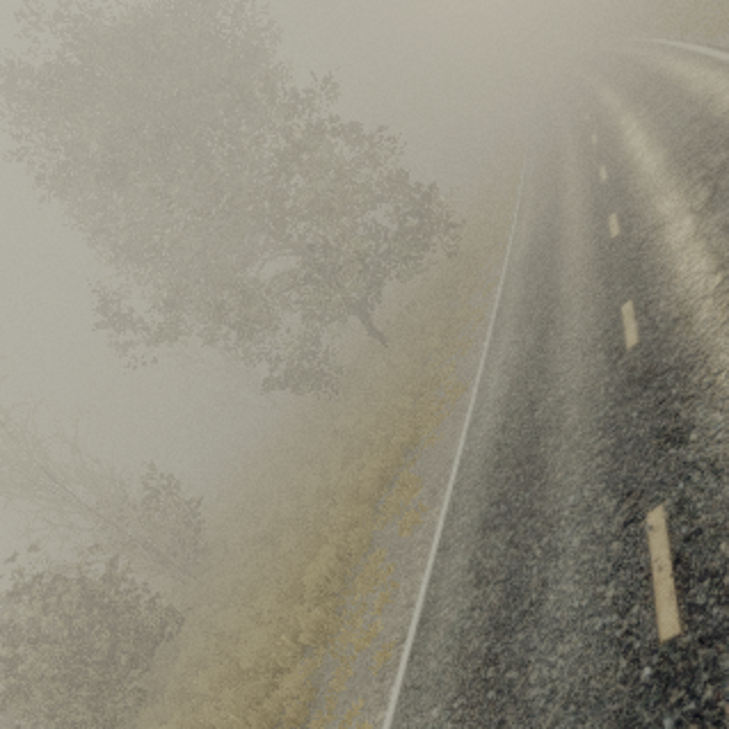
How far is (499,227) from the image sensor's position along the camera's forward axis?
2789cm

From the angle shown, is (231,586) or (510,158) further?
(510,158)

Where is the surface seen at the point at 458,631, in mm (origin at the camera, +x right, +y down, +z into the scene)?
(1005, 2855, 7384)

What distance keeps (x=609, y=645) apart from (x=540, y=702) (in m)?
0.73

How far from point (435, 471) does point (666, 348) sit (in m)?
5.59

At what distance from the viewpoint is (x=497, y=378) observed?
43.3 ft

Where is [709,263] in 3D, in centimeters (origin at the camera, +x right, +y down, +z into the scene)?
(437, -124, 897)

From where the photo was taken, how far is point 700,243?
974cm

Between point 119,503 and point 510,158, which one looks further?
point 510,158

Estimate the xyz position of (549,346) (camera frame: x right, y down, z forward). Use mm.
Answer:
(3078, -250, 11845)

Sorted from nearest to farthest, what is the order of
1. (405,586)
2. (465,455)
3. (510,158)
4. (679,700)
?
(679,700), (405,586), (465,455), (510,158)

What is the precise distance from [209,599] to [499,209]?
20.0 m

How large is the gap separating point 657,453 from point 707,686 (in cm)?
285

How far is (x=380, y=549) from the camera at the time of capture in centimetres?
1190

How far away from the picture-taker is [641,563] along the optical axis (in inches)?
220

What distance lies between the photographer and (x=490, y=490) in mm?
9526

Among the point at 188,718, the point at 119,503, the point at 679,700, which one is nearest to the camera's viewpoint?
the point at 679,700

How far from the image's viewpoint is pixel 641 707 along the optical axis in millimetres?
4428

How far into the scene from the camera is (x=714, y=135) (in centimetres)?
1311

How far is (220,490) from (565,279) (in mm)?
28547

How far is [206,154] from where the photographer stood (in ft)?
75.4

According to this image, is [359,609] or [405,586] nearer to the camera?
[405,586]

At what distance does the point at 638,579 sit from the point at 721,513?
829mm
